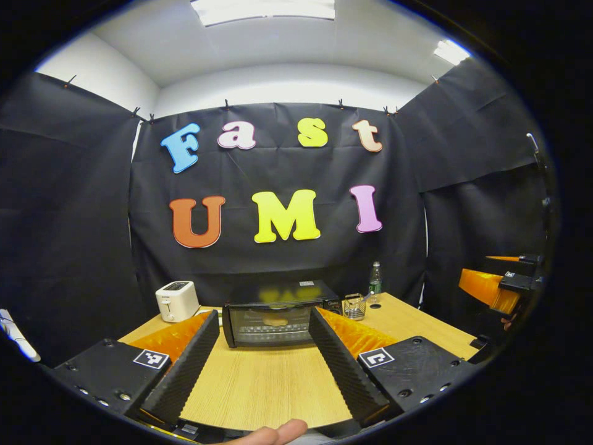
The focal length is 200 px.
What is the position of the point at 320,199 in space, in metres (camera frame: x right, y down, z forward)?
(0.128, -0.135, 1.008)

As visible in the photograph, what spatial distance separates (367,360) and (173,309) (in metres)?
0.733

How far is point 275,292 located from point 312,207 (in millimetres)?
558

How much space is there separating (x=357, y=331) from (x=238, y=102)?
1456 mm

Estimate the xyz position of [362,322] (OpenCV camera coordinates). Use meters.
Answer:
(0.249, 0.390, 0.586)

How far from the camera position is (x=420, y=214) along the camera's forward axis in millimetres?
1005

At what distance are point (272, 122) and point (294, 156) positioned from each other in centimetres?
29.6

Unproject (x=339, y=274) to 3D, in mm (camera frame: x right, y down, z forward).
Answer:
(225, 297, 959)

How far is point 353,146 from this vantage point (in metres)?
1.065

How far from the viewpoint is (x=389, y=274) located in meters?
0.968

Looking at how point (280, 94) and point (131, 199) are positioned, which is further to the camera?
point (280, 94)

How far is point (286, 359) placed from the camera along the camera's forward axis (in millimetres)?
408

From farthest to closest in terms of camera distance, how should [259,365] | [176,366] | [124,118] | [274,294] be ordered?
[124,118]
[274,294]
[259,365]
[176,366]

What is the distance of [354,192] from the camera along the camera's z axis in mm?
1019

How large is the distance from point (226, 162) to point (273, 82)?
0.927 m

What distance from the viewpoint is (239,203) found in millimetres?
942

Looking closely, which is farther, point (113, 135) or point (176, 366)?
point (113, 135)

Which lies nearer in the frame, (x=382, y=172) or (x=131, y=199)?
(x=131, y=199)

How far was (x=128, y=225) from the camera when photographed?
29.97 inches

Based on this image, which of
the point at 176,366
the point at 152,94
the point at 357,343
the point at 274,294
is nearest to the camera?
the point at 176,366

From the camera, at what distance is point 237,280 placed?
0.883 meters

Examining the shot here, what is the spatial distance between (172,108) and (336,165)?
1261mm

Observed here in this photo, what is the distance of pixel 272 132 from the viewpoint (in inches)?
40.07
